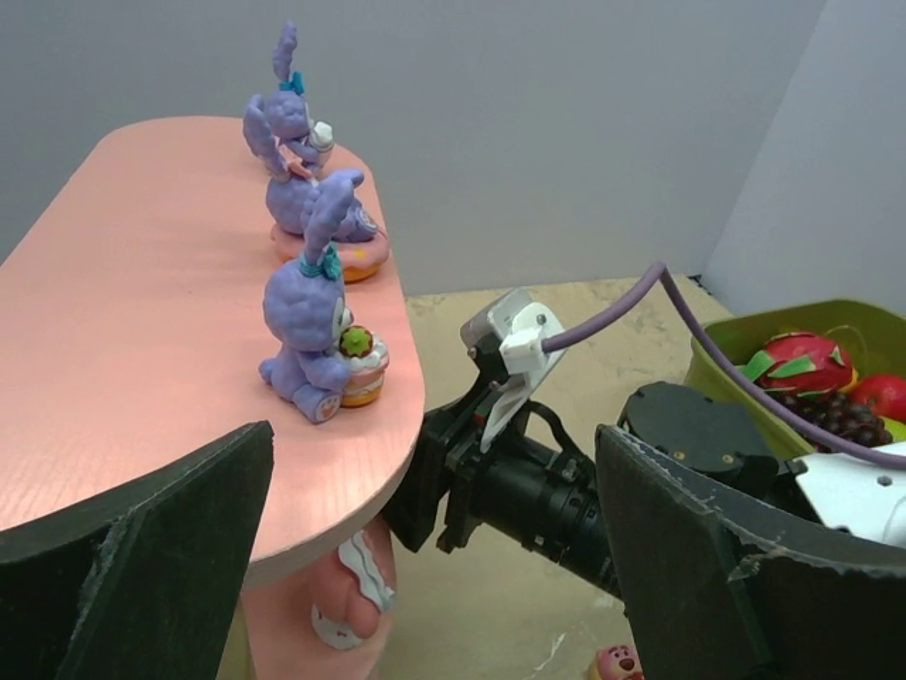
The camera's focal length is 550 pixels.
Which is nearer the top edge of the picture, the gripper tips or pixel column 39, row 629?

the gripper tips

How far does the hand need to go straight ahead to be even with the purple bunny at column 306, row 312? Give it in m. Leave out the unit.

0.051

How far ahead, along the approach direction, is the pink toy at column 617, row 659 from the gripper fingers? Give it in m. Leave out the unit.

0.030

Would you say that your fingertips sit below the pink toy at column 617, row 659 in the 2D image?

no

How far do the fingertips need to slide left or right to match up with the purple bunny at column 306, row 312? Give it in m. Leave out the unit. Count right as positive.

-0.044

